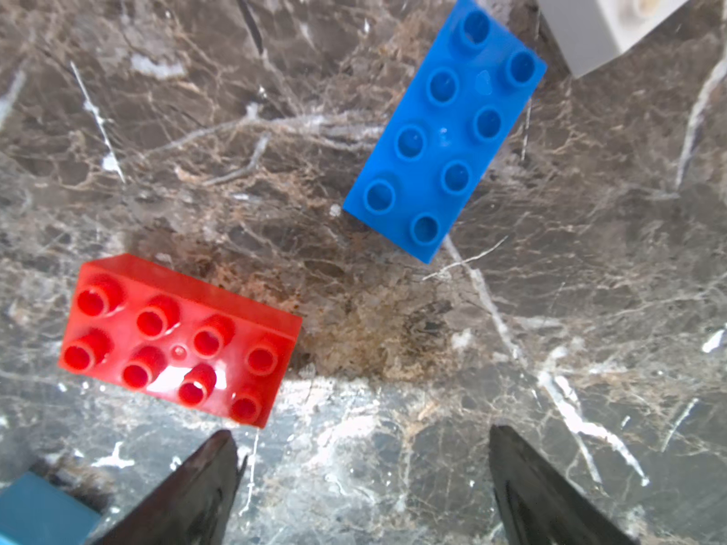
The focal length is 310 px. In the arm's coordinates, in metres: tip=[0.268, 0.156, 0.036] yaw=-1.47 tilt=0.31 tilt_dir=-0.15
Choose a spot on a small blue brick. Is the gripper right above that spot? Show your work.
Small blue brick: pixel (481, 72)
Where the gripper would land: (359, 395)
Error right in the image ≈ 0.034 m
Error up in the image ≈ 0.103 m
Image right, in the arm's axes = (cos(yaw), sin(yaw)) = (cos(-1.47), sin(-1.47)) = (0.101, -0.995)
Image up, in the arm's axes = (-sin(yaw), cos(yaw)) = (0.995, 0.101)
Move = error right × image right + error up × image up = 0.034 × (0.101, -0.995) + 0.103 × (0.995, 0.101) = (0.106, -0.023) m
Goal = tip + move = (0.268, 0.156) + (0.106, -0.023) = (0.374, 0.133) m
Length of the move = √(0.106² + (-0.023)²) = 0.108 m
Lined up (within 0.02 m)? 0.108 ≥ 0.02, so no
